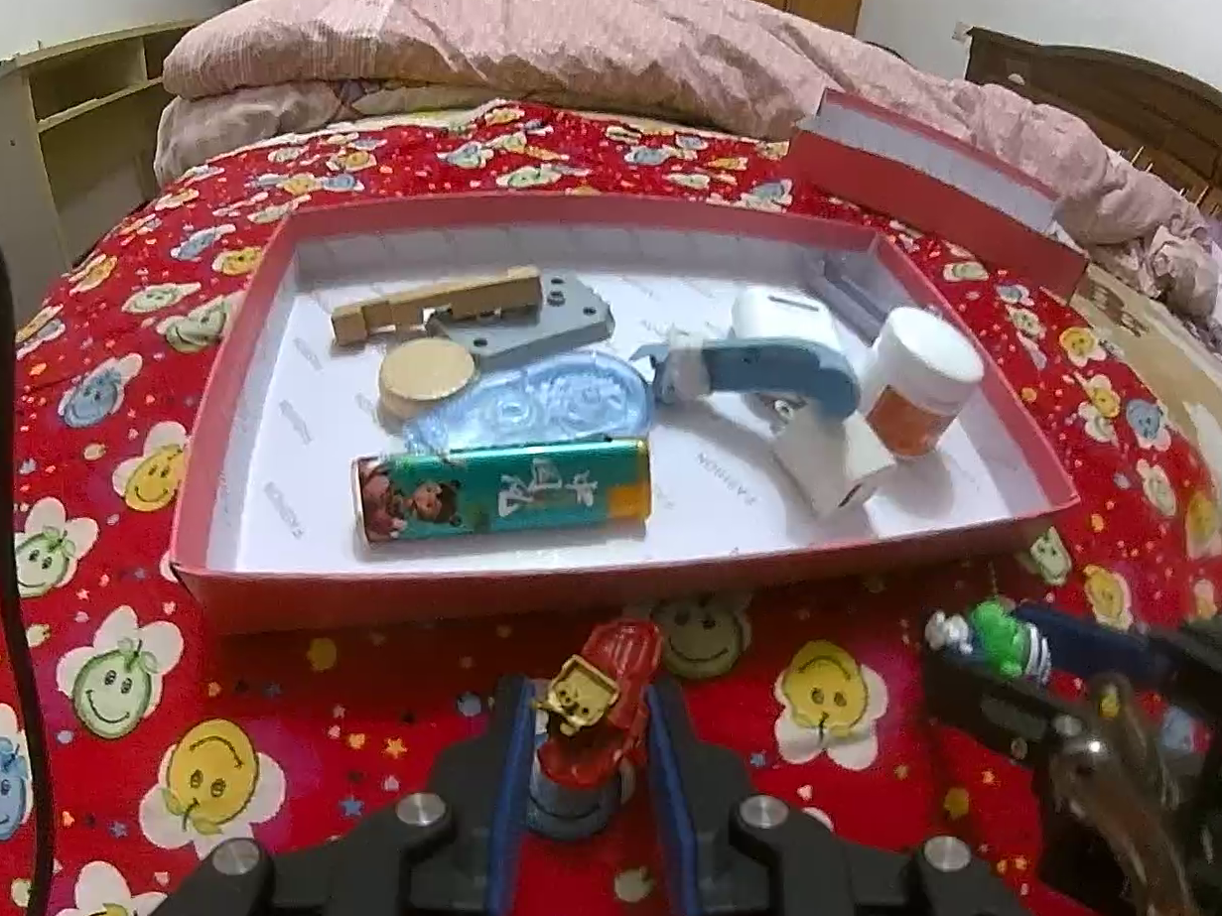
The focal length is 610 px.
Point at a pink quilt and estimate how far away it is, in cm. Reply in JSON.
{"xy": [559, 49], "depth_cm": 55.0}
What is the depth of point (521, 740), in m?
0.10
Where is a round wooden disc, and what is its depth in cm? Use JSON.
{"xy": [426, 370], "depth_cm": 18.1}
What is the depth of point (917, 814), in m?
0.13
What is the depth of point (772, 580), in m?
0.15
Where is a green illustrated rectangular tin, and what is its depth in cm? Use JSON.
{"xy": [500, 500], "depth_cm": 15.6}
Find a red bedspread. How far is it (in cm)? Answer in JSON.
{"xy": [110, 655], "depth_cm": 12.9}
